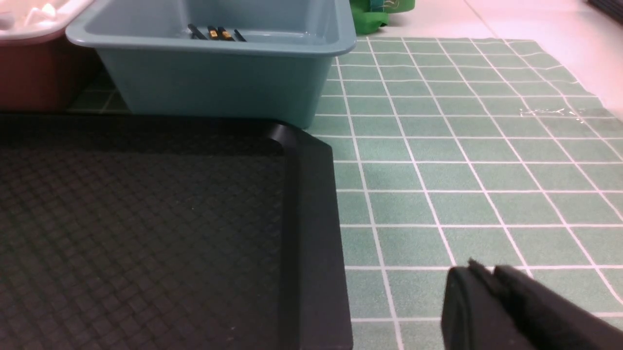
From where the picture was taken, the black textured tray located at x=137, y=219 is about 31.6cm away.
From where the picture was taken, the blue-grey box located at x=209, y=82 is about 37.3cm away.
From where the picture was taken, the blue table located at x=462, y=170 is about 38.1cm away.
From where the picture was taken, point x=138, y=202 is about 33.0cm away.
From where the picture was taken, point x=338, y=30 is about 37.8cm away.
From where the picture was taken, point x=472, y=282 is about 9.9cm away.
